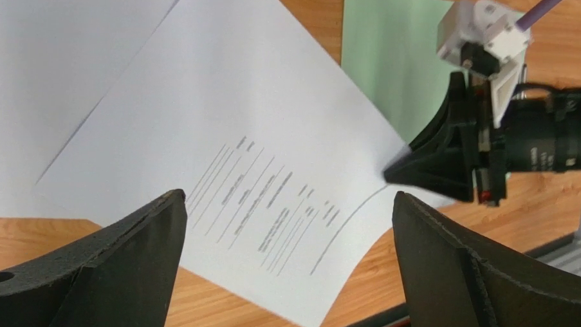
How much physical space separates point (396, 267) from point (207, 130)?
28.4cm

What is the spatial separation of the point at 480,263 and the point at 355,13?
33.2 centimetres

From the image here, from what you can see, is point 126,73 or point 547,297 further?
point 126,73

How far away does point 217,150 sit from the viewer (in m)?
0.33

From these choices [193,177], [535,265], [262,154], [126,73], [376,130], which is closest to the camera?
[535,265]

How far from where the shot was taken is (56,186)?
273 mm

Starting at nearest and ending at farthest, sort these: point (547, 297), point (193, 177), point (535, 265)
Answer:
1. point (547, 297)
2. point (535, 265)
3. point (193, 177)

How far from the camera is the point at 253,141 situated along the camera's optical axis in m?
0.35

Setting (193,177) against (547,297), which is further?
(193,177)

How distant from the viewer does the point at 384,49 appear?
40.6 centimetres

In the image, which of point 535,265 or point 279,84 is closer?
point 535,265

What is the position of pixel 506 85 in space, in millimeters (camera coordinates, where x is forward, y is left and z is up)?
(267, -140, 50)

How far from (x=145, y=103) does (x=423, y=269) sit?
236 millimetres

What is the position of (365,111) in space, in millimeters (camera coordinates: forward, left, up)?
(408, -73, 51)

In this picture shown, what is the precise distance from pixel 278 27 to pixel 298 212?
0.541ft

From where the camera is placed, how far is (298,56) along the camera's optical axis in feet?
1.16

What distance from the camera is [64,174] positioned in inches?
10.81

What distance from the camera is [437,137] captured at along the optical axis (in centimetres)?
33.2

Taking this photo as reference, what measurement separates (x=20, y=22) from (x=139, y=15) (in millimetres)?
70

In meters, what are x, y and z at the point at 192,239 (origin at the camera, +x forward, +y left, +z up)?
(0.335, 0.078, -0.061)

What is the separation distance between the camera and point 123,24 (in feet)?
0.90

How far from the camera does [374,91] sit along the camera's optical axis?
0.41 m

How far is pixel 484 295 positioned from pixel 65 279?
0.08m
